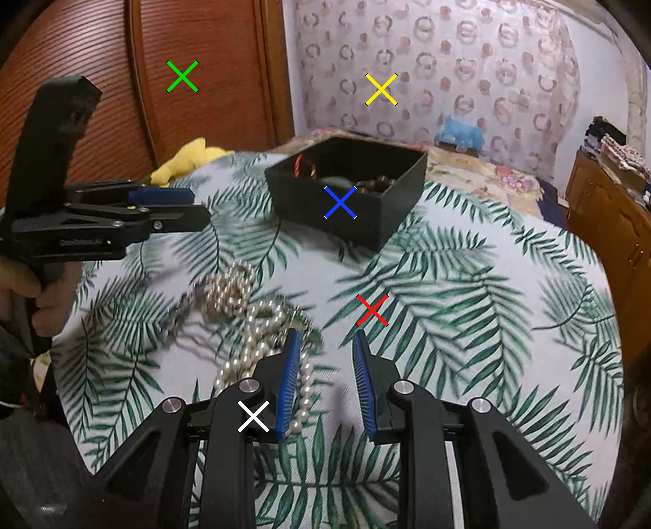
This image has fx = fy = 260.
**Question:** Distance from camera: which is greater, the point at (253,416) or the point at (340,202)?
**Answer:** the point at (340,202)

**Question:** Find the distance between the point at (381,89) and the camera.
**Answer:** around 1692 mm

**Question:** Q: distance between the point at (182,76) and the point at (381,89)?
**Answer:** around 1554 mm

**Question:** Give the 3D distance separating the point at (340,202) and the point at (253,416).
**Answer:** around 179 mm

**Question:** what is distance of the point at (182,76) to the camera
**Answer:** around 722 mm

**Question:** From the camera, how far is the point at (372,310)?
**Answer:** around 181 mm

